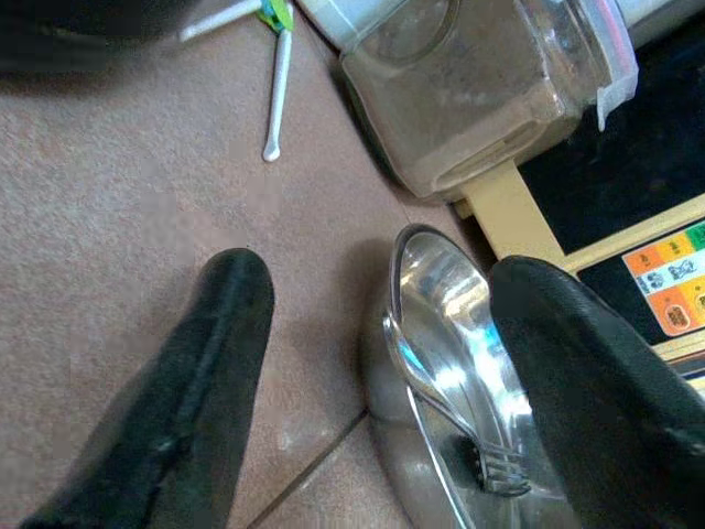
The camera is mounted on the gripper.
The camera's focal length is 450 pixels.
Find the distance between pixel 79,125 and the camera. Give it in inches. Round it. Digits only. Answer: 5
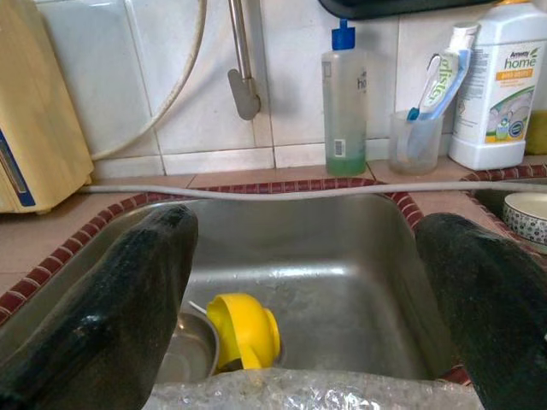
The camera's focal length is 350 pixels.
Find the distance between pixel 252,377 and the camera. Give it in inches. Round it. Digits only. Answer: 7
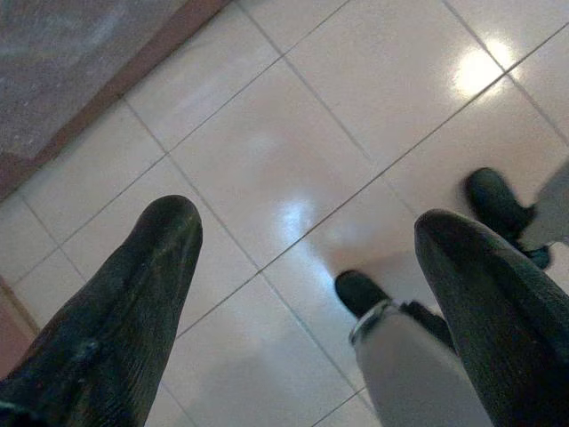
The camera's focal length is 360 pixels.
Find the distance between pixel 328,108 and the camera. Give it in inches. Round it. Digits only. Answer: 26
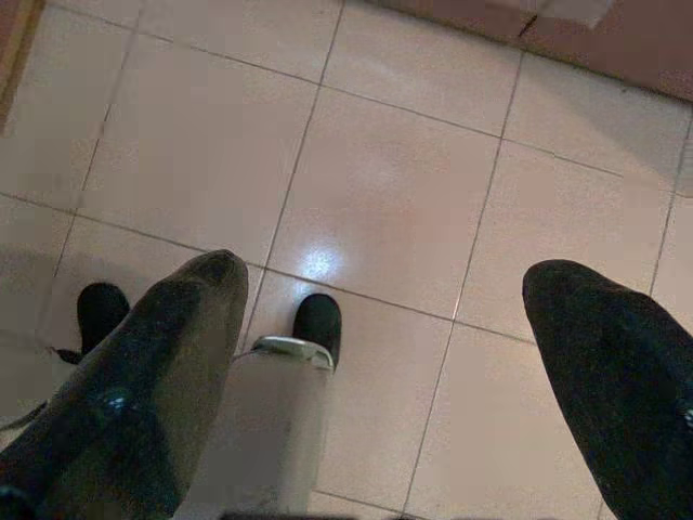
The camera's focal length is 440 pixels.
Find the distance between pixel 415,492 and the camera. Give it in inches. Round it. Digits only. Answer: 25
